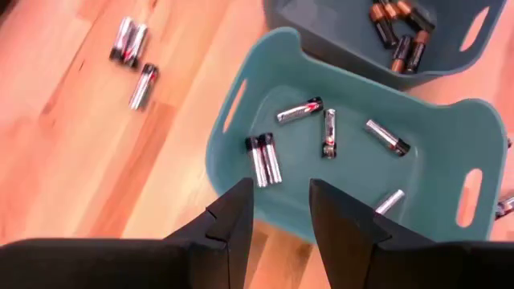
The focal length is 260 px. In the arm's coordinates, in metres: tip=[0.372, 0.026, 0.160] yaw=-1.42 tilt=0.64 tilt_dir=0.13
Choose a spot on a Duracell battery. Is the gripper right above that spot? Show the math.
Duracell battery: pixel (377, 13)
Spot straight below the gripper: (269, 210)
Gap right in the image ≈ 0.121 m
Gap up in the image ≈ 0.208 m
Image right, in the arm's axes = (cos(yaw), sin(yaw)) = (cos(-1.42), sin(-1.42)) = (0.150, -0.989)
Image up, in the arm's axes = (-sin(yaw), cos(yaw)) = (0.989, 0.150)
Move = gap right · image right + gap up · image up = 0.121 · (0.150, -0.989) + 0.208 · (0.989, 0.150) = (0.224, -0.088) m
Goal = tip + move = (0.372, 0.026) + (0.224, -0.088) = (0.596, -0.062) m
Distance to move = √(0.224² + (-0.088)²) = 0.241 m
Lined up (within 0.02 m)? 0.241 ≥ 0.02, so no
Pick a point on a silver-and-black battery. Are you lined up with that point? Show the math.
Silver-and-black battery: pixel (150, 71)
Spot straight below the gripper: (269, 210)
Gap right in the image ≈ -0.120 m
Gap up in the image ≈ 0.138 m
Image right, in the arm's axes = (cos(yaw), sin(yaw)) = (cos(-1.42), sin(-1.42)) = (0.150, -0.989)
Image up, in the arm's axes = (-sin(yaw), cos(yaw)) = (0.989, 0.150)
Move = gap right · image right + gap up · image up = -0.120 · (0.150, -0.989) + 0.138 · (0.989, 0.150) = (0.118, 0.139) m
Goal = tip + move = (0.372, 0.026) + (0.118, 0.139) = (0.490, 0.165) m
Distance to move = √(0.118² + 0.139²) = 0.182 m
Lined up (within 0.02 m)? 0.182 ≥ 0.02, so no
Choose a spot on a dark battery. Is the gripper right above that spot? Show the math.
Dark battery: pixel (302, 111)
Spot straight below the gripper: (269, 210)
Gap right in the image ≈ 0.034 m
Gap up in the image ≈ 0.096 m
Image right, in the arm's axes = (cos(yaw), sin(yaw)) = (cos(-1.42), sin(-1.42)) = (0.150, -0.989)
Image up, in the arm's axes = (-sin(yaw), cos(yaw)) = (0.989, 0.150)
Move = gap right · image right + gap up · image up = 0.034 · (0.150, -0.989) + 0.096 · (0.989, 0.150) = (0.100, -0.019) m
Goal = tip + move = (0.372, 0.026) + (0.100, -0.019) = (0.472, 0.007) m
Distance to move = √(0.100² + (-0.019)²) = 0.102 m
Lined up (within 0.02 m)? 0.102 ≥ 0.02, so no
